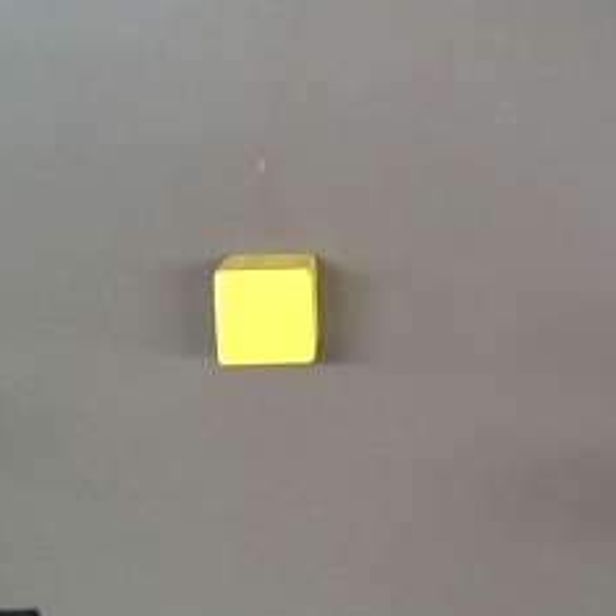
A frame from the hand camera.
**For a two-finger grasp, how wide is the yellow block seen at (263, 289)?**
5.2 centimetres

